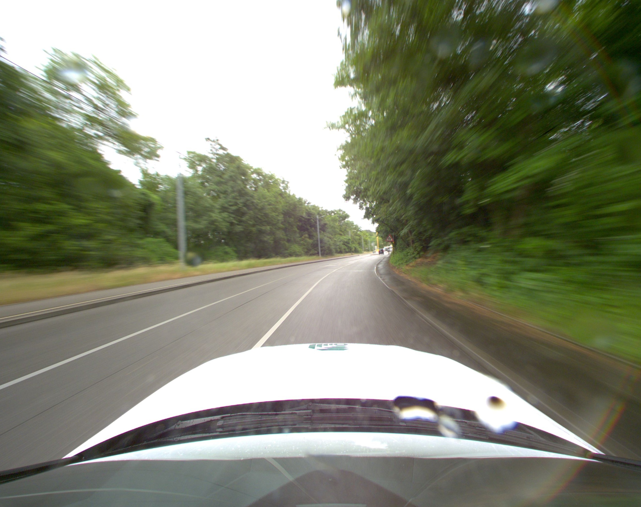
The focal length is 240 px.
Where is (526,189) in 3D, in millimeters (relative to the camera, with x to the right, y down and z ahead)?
(5097, -1552, 6063)

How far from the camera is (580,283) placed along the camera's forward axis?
446 cm

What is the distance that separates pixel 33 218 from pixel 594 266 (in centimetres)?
1906

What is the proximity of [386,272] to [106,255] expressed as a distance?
16.8 m

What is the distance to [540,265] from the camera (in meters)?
5.28

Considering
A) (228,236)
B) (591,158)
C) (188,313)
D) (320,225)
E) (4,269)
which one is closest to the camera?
(591,158)

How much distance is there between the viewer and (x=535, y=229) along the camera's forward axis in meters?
5.43

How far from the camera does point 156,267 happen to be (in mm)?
14263

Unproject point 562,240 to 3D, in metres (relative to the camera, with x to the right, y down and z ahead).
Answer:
(4.98, -0.24, 5.03)

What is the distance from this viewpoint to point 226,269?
2034 centimetres

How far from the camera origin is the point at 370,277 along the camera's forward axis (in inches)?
565

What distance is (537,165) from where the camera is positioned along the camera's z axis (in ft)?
13.8

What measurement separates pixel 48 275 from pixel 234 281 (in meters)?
7.25

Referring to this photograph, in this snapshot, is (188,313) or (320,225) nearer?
(188,313)

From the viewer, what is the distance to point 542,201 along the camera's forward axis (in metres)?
5.71

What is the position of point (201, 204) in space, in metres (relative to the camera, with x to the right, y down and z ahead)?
(-12.58, -4.73, 24.45)

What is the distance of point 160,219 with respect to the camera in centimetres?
2578

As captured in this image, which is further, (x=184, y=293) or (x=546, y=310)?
(x=184, y=293)

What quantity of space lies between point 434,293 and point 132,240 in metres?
22.1

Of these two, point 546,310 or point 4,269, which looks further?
point 4,269

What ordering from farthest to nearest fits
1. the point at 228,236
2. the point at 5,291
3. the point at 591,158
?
the point at 228,236
the point at 5,291
the point at 591,158

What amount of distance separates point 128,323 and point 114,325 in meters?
0.25

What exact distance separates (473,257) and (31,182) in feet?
62.7
